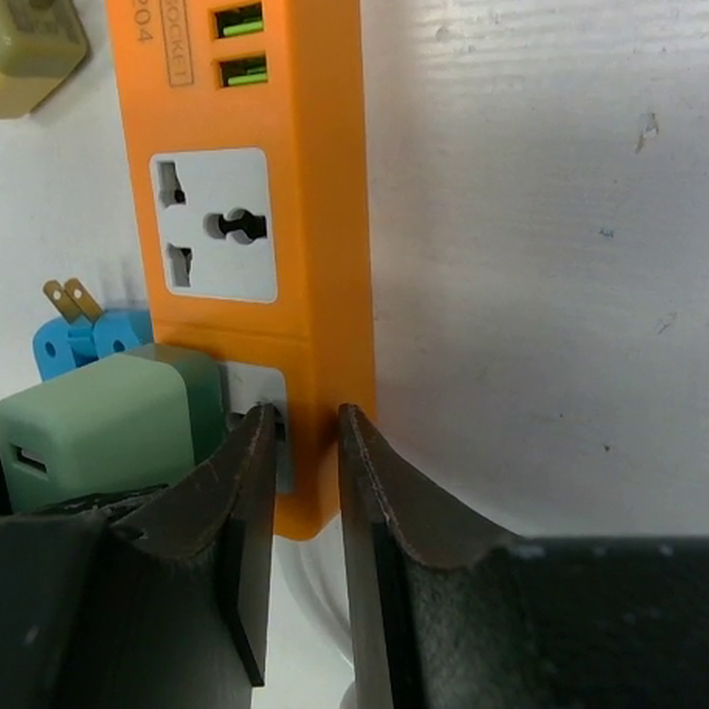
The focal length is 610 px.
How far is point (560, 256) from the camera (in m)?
0.130
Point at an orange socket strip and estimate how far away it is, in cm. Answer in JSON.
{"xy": [293, 104], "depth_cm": 11.8}
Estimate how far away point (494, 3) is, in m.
0.121
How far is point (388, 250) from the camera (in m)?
0.152
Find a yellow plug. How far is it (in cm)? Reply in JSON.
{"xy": [0, 27], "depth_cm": 16.5}
